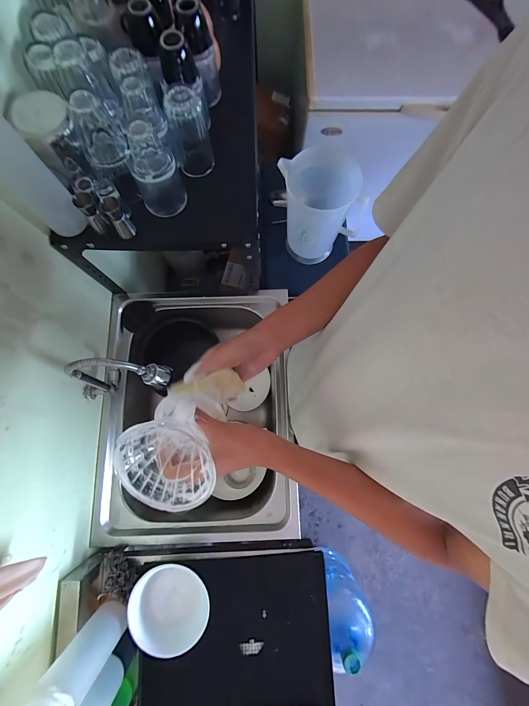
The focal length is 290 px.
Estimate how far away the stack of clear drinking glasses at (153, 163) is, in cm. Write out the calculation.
Edge pixels: (136, 119), (170, 217)
Physical size ~ 18.4 cm
Apparent size = sqrt((170 - 136)**2 + (217 - 119)**2) = 104 px
Depth = focal length * physical size / apparent size = 290 * 18.4 / 104 = 51.3 cm
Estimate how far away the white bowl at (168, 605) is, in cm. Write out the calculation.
Edge pixels: (168, 563), (168, 659)
Physical size ~ 19.1 cm
Apparent size = 659 - 563 = 96 px
Depth = focal length * physical size / apparent size = 290 * 19.1 / 96 = 57.7 cm
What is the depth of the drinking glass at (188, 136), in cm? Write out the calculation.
Edge pixels: (178, 84), (201, 177)
Physical size ~ 18.2 cm
Apparent size = sqrt((201 - 178)**2 + (177 - 84)**2) = 96 px
Depth = focal length * physical size / apparent size = 290 * 18.2 / 96 = 55.0 cm
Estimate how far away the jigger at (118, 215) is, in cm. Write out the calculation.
Edge pixels: (104, 197), (132, 237)
Physical size ~ 9.1 cm
Apparent size = sqrt((132 - 104)**2 + (237 - 197)**2) = 49 px
Depth = focal length * physical size / apparent size = 290 * 9.1 / 49 = 53.9 cm
